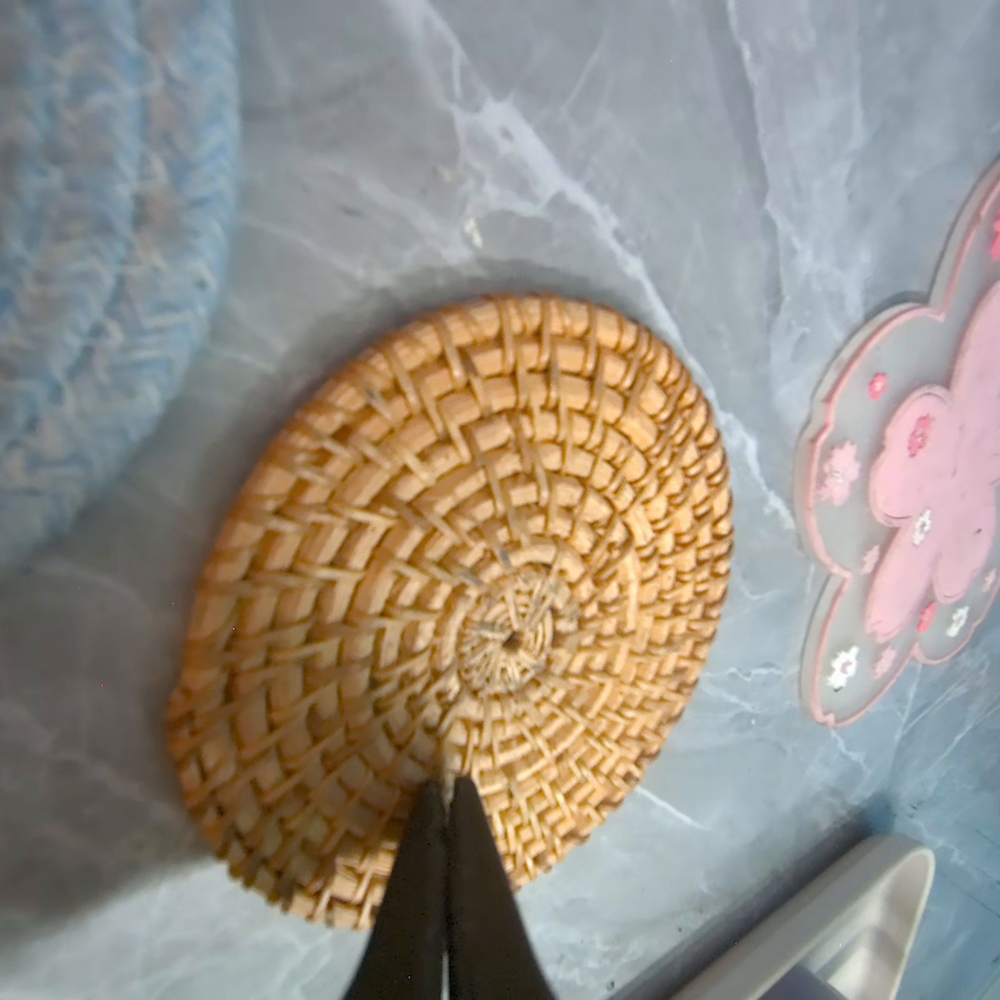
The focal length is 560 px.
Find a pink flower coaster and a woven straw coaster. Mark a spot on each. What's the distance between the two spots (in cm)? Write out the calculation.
Pink flower coaster: pixel (946, 401), depth ≈ 15.5 cm
Woven straw coaster: pixel (462, 588), depth ≈ 8.7 cm
Offset across the image ≈ 14.1 cm
Depth offset = 15.5 - 8.7 = 6.8 cm
Straight-line distance = sqrt(offset across the image^2 + depth offset^2) = sqrt(14.1^2 + 6.8^2) = 15.7 cm
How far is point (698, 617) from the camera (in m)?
0.118
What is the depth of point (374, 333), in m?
0.076
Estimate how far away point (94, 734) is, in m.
0.072
